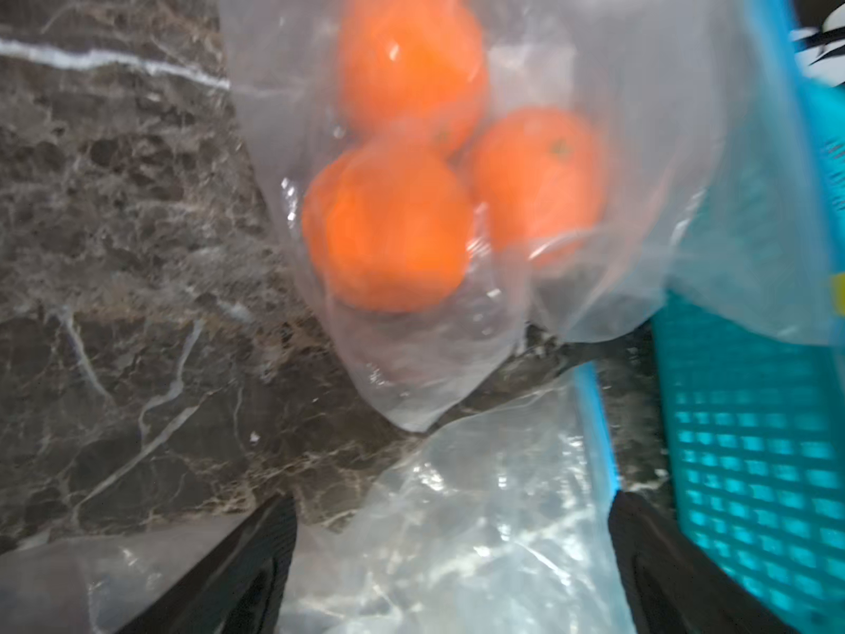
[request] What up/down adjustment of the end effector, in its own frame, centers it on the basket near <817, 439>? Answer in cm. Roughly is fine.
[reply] The TCP, moving up or down in gripper coordinates to center on the basket near <817, 439>, needs to go 2 cm down.
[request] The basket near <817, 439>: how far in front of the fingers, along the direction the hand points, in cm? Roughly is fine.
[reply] Counting only the direction the gripper points, the basket near <817, 439> is ahead of the jaw tips by 4 cm.
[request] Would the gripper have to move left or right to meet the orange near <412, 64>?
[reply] To bring the tool in line with the orange near <412, 64>, nudge it left.
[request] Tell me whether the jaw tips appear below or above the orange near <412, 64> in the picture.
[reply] In the picture, the jaw tips are below the orange near <412, 64>.
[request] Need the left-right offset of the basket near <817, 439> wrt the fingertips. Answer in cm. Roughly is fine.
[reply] I need to move sideways to line up with the basket near <817, 439>, and the move is 15 cm right.
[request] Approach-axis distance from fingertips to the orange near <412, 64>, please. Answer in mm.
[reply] Moving straight along its axis, the tool tip reaches the level of the orange near <412, 64> after 117 mm.
